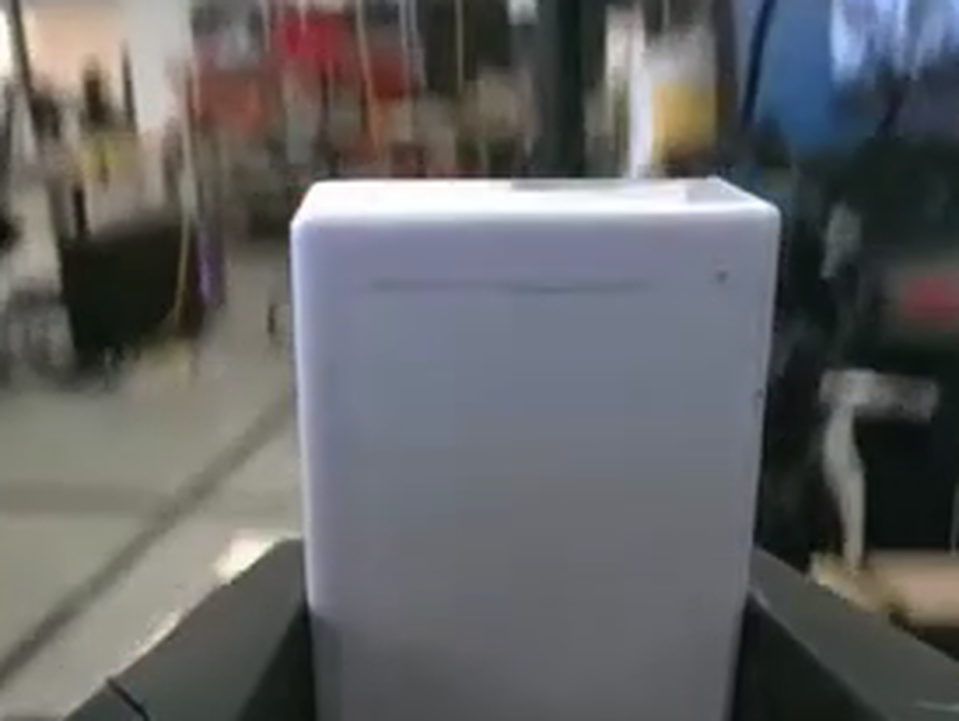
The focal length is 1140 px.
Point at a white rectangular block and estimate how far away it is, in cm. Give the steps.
Pixel: (533, 316)
Edge pixels: (309, 546), (750, 546)
Span in the image = 750 - 309 = 441 px
Physical span ~ 3.3 cm
Depth = focal length * physical span / span in the image = 1140 * 3.3 / 441 = 8.5 cm
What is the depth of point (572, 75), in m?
1.089
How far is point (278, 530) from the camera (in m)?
3.020
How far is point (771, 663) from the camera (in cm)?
8.3
